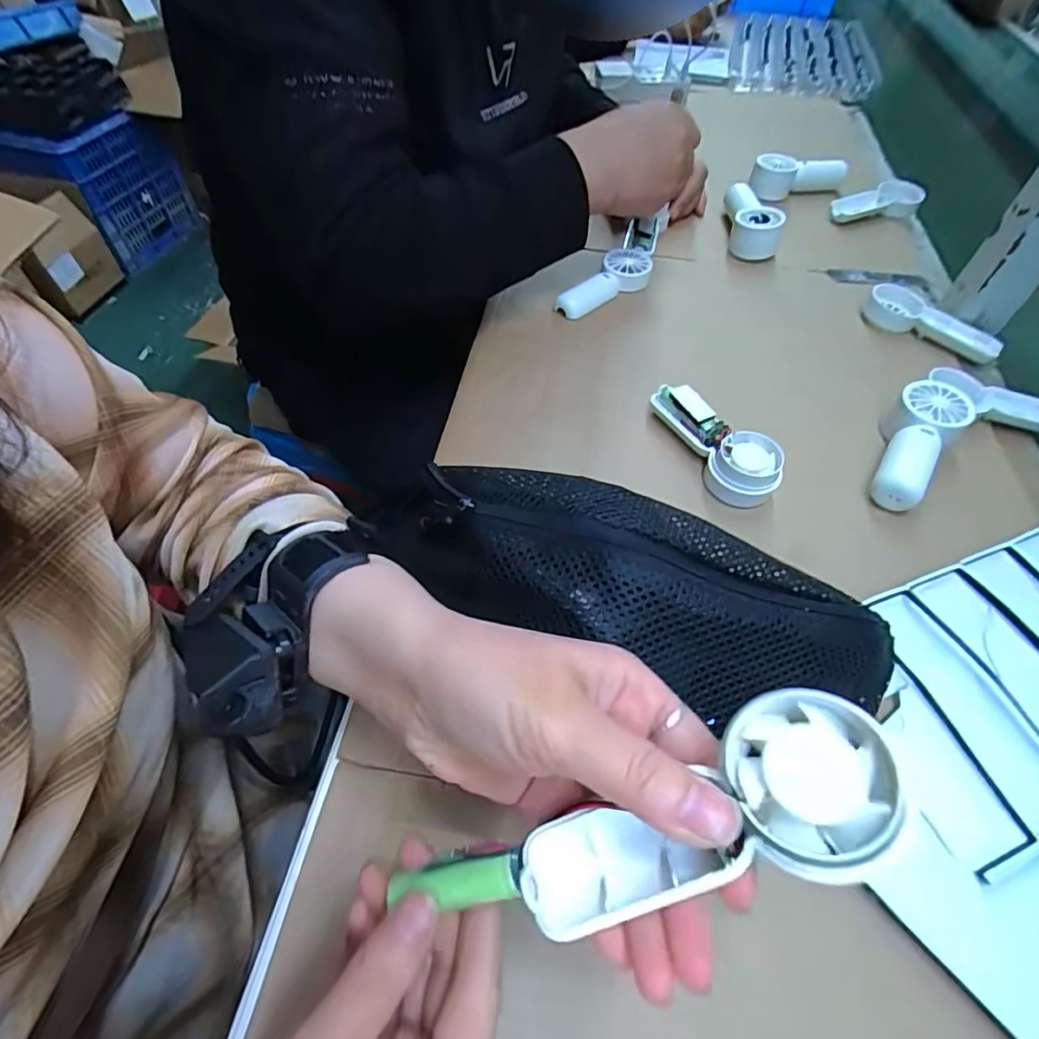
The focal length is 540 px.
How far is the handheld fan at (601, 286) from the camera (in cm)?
50.3
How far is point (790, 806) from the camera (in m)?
0.144
